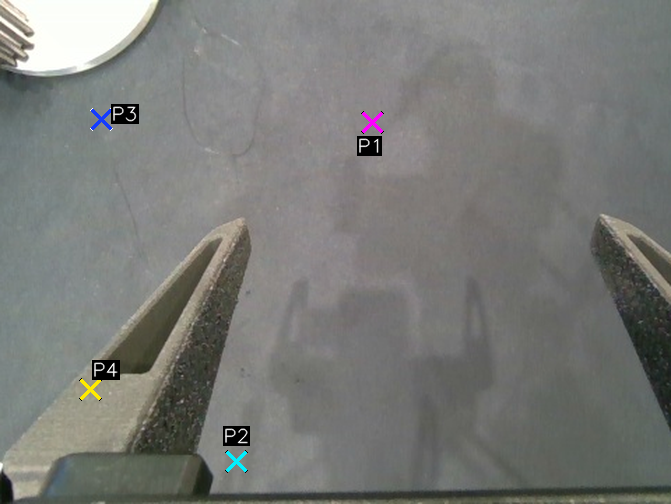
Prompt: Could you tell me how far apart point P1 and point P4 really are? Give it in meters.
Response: about 0.234 m

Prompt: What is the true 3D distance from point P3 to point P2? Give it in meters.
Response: about 0.218 m

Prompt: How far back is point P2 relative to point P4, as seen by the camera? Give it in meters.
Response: about 0.191 m

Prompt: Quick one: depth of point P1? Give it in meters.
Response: about 0.278 m

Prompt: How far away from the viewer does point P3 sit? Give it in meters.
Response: about 0.288 m

